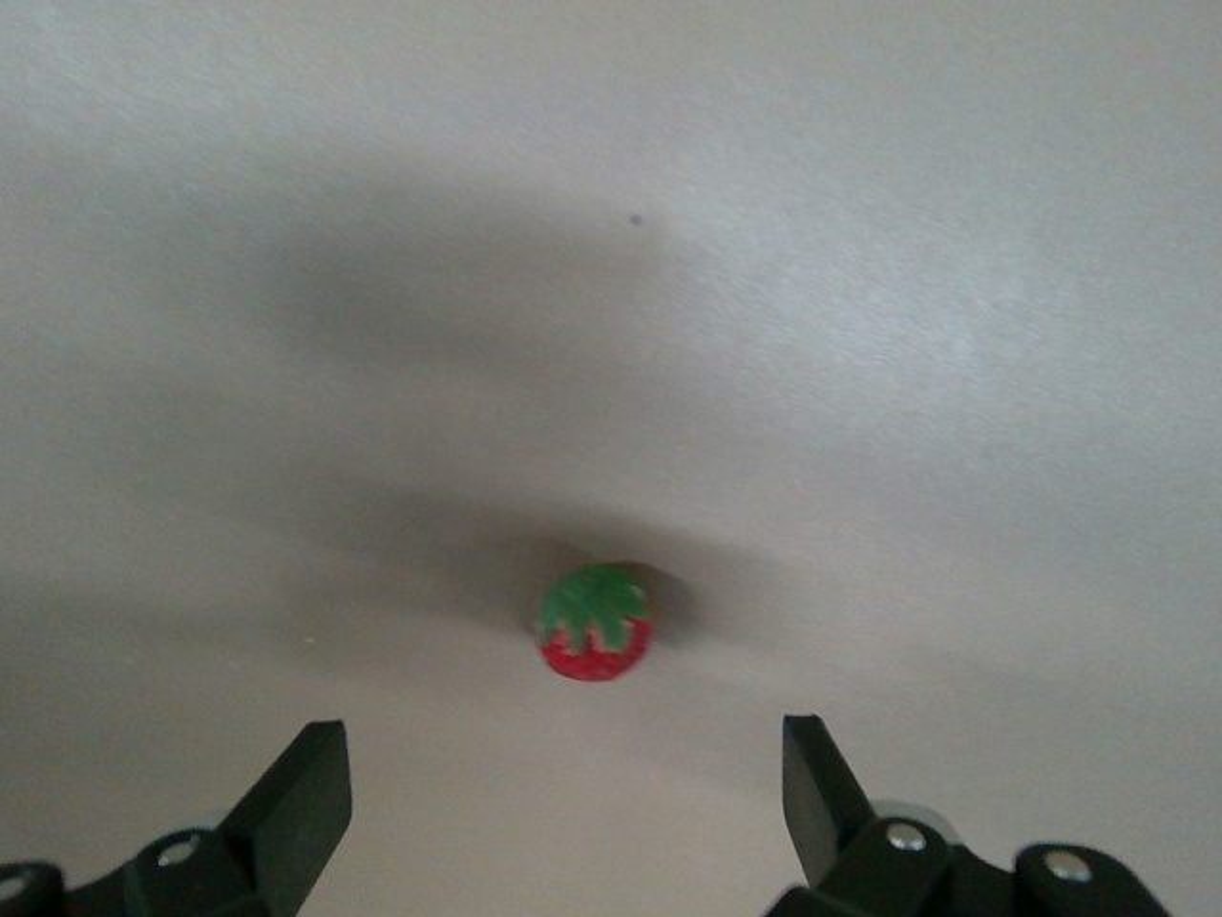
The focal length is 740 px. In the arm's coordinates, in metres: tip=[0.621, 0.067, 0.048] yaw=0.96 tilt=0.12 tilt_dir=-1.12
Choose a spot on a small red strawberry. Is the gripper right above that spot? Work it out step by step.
Small red strawberry: pixel (596, 625)
Going straight down, the gripper lands at: (578, 670)
Error right in the image ~ 0.005 m
Error up in the image ~ 0.012 m
Image right, in the arm's axes = (cos(yaw), sin(yaw)) = (cos(0.96), sin(0.96)) = (0.574, 0.819)
Image up, in the arm's axes = (-sin(yaw), cos(yaw)) = (-0.819, 0.574)
Move = error right * image right + error up * image up = 0.005 * (0.574, 0.819) + 0.012 * (-0.819, 0.574) = (-0.007, 0.011) m
Target = tip + move = (0.621, 0.067) + (-0.007, 0.011) = (0.614, 0.078) m
Length of the move = sqrt((-0.007)**2 + 0.011**2) = 0.013 m
Lined up (within 0.02 m)? 0.013 < 0.02, so yes
